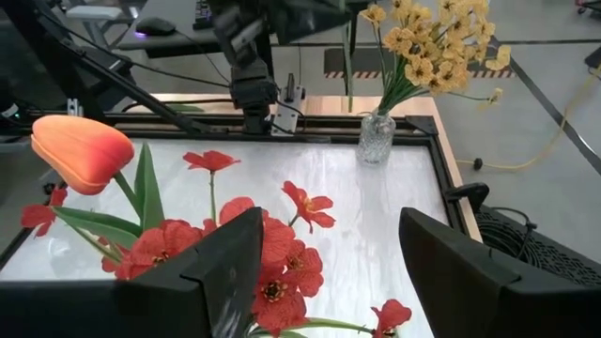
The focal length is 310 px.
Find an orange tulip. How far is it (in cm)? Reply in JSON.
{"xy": [84, 148], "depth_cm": 14.4}
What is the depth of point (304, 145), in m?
0.657
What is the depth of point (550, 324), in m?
0.050
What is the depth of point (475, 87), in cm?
230.3
